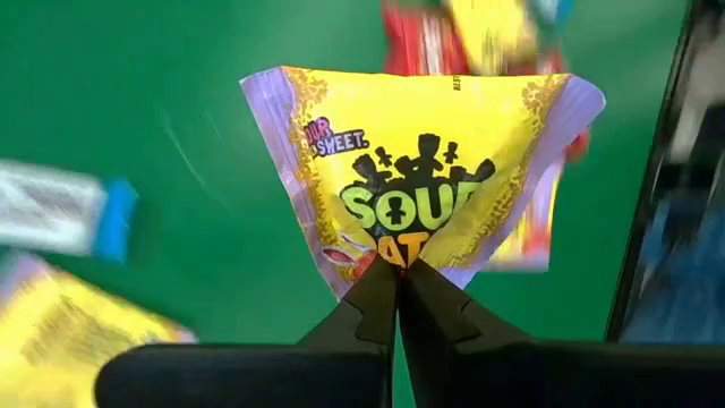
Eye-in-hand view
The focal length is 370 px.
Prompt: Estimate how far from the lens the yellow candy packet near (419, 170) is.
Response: Somewhere near 9.8 cm.

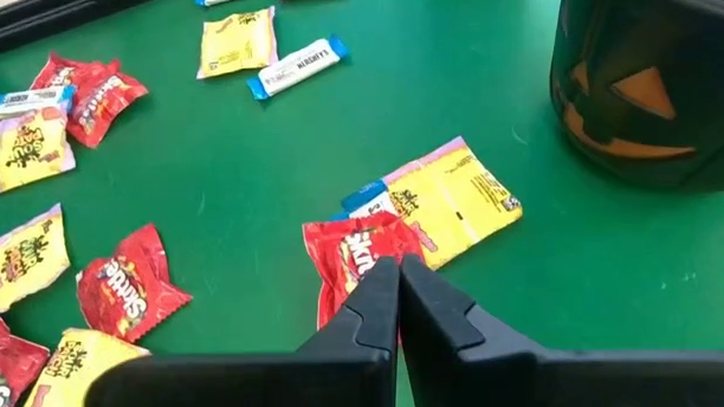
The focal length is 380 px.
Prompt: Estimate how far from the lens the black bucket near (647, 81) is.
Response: Somewhere near 17.0 cm.

